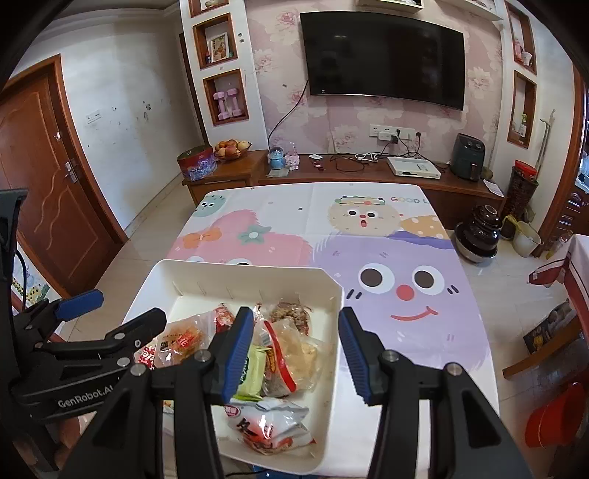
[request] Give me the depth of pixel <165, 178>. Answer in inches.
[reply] About 90.5 inches.
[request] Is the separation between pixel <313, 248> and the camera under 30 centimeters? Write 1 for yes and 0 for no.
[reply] 0
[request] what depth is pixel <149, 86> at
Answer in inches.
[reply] Roughly 63.2 inches from the viewpoint.
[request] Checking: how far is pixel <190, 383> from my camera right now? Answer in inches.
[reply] Pixel <190, 383> sits about 2.4 inches away.
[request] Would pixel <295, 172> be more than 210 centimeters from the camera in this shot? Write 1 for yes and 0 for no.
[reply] 0
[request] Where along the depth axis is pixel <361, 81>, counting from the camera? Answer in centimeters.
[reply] It's about 107.4 centimeters away.
